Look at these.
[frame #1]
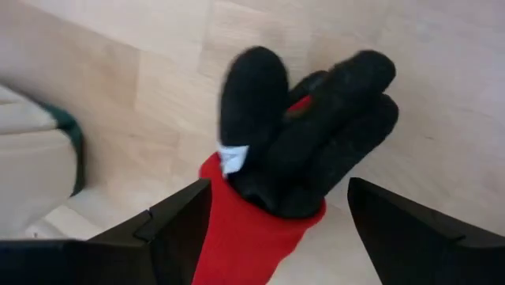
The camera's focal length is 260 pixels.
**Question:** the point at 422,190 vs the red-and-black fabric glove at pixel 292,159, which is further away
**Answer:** The point at 422,190.

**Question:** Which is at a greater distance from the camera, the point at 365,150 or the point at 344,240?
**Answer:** The point at 344,240.

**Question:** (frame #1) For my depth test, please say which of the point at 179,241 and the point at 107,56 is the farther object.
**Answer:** The point at 107,56.

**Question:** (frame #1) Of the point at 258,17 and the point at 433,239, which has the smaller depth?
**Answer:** The point at 433,239.

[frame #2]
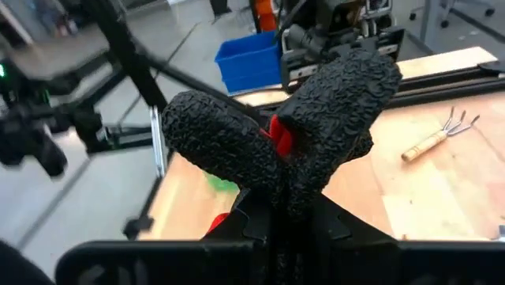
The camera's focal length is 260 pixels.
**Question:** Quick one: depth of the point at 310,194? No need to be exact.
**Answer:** 8 cm.

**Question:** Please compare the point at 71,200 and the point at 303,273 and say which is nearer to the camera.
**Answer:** The point at 303,273.

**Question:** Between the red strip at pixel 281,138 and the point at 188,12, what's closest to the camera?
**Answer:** The red strip at pixel 281,138.

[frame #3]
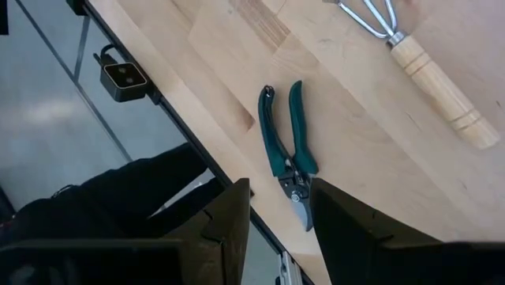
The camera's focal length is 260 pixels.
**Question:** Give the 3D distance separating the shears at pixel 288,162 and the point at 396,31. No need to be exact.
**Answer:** 14 cm.

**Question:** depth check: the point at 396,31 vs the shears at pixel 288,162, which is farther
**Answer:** The shears at pixel 288,162.

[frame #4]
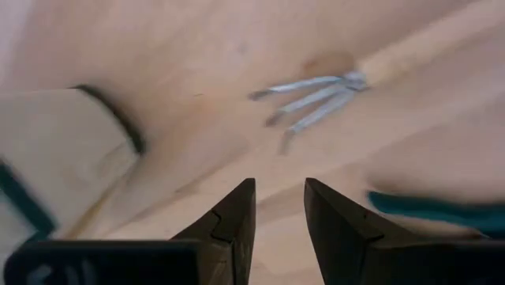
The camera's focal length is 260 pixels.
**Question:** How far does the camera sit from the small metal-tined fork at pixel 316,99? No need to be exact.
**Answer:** 17 cm.

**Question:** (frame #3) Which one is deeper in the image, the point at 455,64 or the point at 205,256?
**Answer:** The point at 455,64.

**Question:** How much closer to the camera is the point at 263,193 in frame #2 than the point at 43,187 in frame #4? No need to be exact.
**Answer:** 6 cm.

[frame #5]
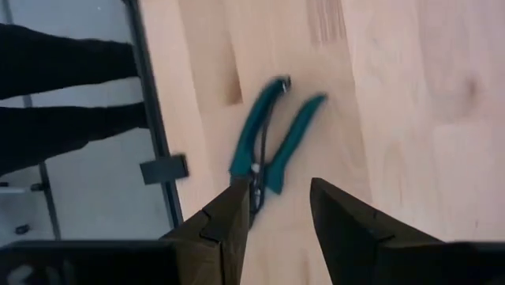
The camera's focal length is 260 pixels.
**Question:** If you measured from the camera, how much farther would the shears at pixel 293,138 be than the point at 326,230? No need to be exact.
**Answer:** 11 cm.

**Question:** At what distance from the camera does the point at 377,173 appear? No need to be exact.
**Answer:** 20 cm.

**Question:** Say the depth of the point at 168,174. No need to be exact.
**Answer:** 26 cm.

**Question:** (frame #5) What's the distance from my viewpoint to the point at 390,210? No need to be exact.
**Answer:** 20 cm.

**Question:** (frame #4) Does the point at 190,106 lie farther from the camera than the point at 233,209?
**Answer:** Yes.

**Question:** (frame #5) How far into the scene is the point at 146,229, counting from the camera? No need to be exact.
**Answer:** 126 cm.

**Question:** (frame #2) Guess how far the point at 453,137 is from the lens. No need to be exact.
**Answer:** 43 cm.

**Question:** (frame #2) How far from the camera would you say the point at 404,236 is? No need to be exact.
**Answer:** 34 cm.

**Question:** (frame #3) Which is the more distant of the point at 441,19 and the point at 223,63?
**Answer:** The point at 223,63.

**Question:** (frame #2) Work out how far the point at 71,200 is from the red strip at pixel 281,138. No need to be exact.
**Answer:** 246 cm.

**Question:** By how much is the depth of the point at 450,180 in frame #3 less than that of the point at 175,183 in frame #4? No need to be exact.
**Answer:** 6 cm.

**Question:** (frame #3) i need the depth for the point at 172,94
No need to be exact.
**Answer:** 35 cm.

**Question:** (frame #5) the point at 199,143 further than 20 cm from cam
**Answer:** Yes.

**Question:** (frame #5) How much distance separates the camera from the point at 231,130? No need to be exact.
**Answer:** 24 cm.

